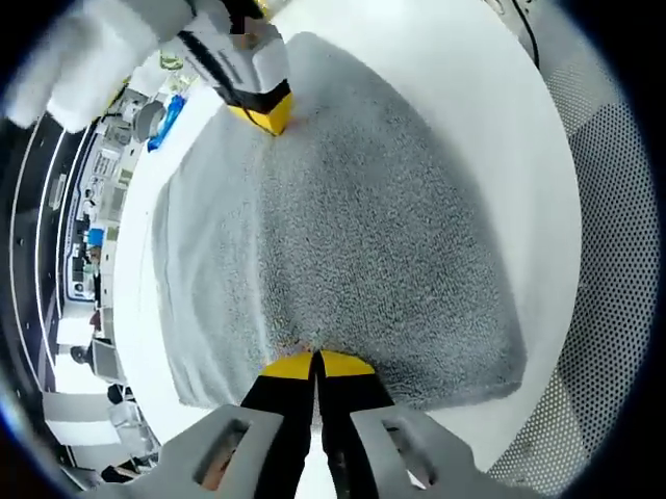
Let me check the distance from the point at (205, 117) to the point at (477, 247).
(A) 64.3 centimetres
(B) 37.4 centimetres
B
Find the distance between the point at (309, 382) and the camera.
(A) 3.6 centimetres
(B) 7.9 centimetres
B
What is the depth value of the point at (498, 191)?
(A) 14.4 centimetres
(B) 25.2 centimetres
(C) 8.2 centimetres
C
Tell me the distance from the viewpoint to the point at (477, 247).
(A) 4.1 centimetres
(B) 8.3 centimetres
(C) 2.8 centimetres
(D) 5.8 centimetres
B
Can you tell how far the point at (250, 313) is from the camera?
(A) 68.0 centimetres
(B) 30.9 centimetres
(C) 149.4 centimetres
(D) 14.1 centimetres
D
